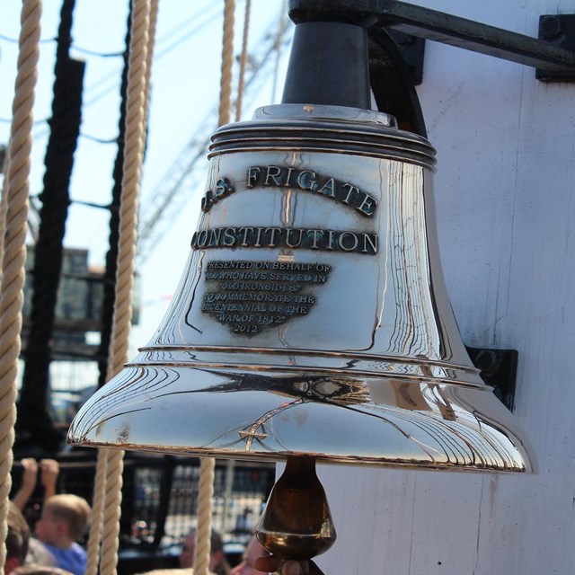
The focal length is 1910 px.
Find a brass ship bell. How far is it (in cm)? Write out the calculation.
Position in the image: (313, 299)
Edge pixels: (320, 529), (341, 26)
Size in the image = sqrt((341 - 320)**2 + (529 - 26)**2) = 503 px
Physical size ~ 45.9 cm
Depth = focal length * physical size / size in the image = 1910 * 45.9 / 503 = 174.3 cm
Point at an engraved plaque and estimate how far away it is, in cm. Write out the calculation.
Position in the image: (260, 292)
Edge pixels: (203, 299), (325, 282)
Size in the image = sqrt((325 - 203)**2 + (299 - 282)**2) = 123 px
Physical size ~ 11.2 cm
Depth = focal length * physical size / size in the image = 1910 * 11.2 / 123 = 173.9 cm
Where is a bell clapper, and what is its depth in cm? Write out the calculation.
Position in the image: (296, 514)
Edge pixels: (293, 559), (302, 456)
Size in the image = sqrt((302 - 293)**2 + (559 - 456)**2) = 103 px
Physical size ~ 9.8 cm
Depth = focal length * physical size / size in the image = 1910 * 9.8 / 103 = 181.7 cm
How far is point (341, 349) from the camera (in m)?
1.692
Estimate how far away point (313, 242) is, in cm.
174.6
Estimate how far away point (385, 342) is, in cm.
172.3
